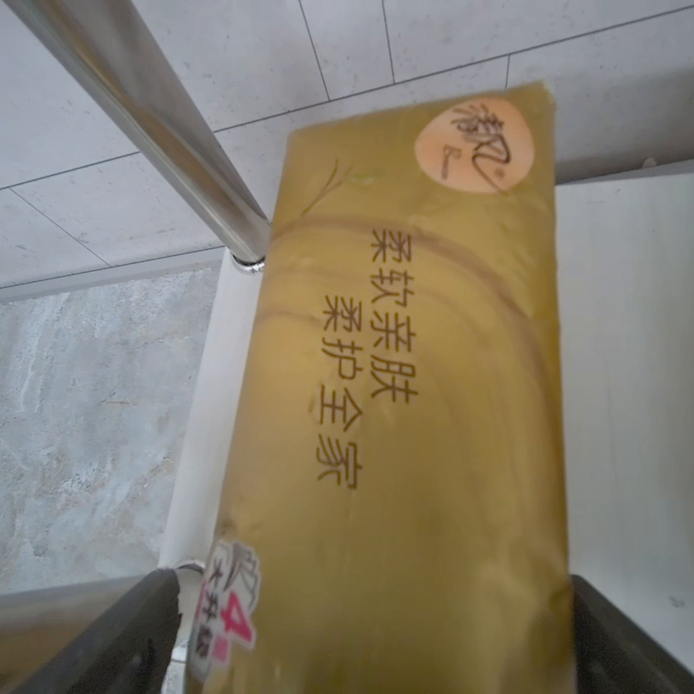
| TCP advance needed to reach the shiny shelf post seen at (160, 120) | 4.0 in |
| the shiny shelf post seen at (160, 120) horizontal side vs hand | Left |
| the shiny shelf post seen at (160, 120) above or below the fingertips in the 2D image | Above |
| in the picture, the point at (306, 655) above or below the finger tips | Below |
